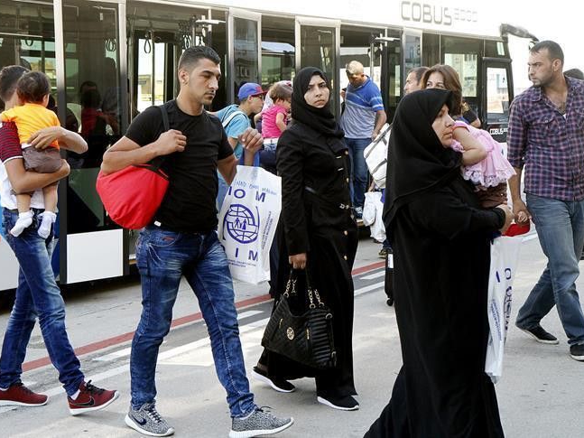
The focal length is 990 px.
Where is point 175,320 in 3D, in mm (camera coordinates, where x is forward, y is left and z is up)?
(7799, 919, -798)

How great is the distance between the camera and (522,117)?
6.27m

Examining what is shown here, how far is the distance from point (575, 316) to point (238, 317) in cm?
268

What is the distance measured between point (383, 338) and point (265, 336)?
184 cm

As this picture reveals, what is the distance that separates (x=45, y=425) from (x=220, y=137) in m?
1.77

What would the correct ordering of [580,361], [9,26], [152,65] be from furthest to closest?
[152,65]
[9,26]
[580,361]

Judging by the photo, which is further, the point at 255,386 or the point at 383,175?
the point at 383,175

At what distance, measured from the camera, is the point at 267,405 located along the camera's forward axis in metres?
5.48

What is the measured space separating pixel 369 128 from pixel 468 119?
3984mm

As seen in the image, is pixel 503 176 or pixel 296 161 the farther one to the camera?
pixel 296 161

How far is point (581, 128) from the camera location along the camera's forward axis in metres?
6.25

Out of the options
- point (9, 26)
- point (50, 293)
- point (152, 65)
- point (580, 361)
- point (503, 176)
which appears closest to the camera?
point (503, 176)

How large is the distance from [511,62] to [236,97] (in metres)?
6.67

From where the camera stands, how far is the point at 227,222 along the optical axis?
17.3 feet

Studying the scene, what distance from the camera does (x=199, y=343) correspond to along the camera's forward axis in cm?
696

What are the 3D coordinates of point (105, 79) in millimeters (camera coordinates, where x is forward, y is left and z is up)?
(8549, 1615, 1209)

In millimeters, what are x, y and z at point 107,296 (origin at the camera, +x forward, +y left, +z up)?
(8869, 1651, -696)

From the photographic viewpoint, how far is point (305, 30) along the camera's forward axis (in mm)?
10897

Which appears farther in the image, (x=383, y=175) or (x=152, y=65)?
(x=152, y=65)

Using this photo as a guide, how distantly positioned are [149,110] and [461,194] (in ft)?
5.43

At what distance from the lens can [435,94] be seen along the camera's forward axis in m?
4.06

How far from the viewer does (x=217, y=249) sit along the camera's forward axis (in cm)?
504

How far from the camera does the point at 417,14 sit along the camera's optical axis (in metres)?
13.0
